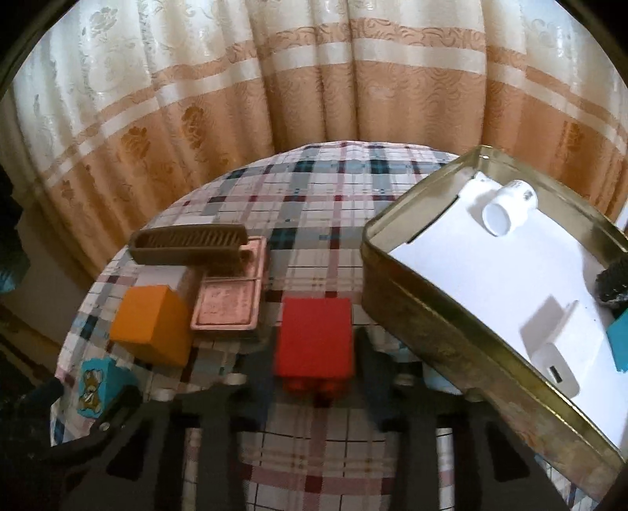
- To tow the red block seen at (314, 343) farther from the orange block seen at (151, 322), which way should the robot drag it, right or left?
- right
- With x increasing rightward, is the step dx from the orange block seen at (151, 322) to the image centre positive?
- yes
